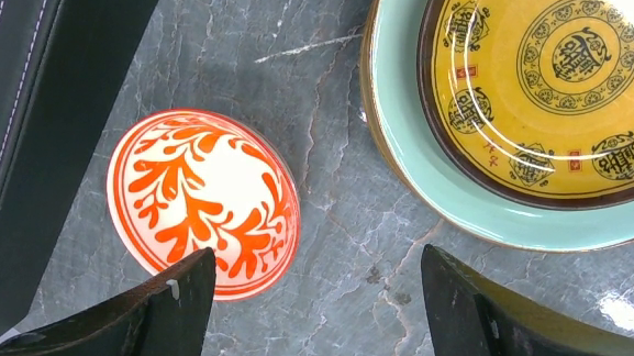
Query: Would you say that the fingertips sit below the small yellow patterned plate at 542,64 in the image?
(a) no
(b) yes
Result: b
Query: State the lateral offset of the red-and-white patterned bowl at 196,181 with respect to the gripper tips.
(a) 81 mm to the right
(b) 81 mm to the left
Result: b
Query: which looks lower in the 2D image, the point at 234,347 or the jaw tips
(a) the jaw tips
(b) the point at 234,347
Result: b
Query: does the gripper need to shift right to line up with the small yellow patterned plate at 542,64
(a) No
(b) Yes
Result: b
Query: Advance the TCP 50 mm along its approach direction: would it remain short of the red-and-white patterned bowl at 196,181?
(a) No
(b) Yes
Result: b
